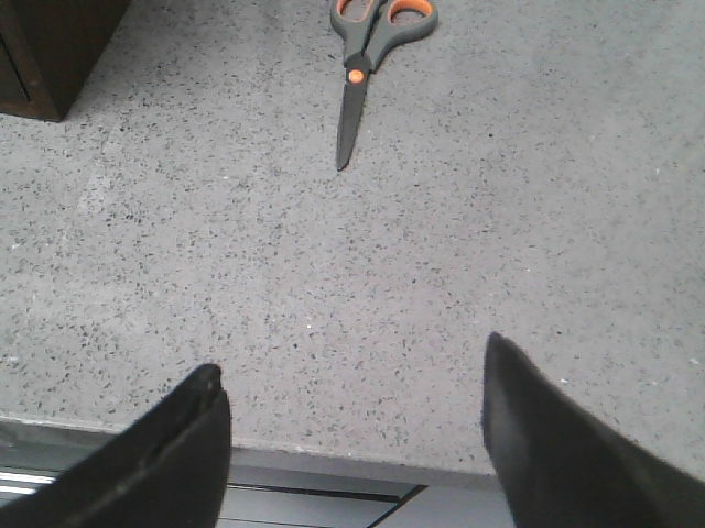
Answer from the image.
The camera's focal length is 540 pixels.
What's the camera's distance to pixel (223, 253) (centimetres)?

about 29.0 centimetres

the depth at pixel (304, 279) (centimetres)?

about 28.7 centimetres

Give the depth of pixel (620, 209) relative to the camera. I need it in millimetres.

about 342 millimetres

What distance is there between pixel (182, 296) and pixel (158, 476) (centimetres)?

about 20.3 centimetres

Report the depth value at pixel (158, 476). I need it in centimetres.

about 7.9 centimetres

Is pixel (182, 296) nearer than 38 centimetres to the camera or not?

yes

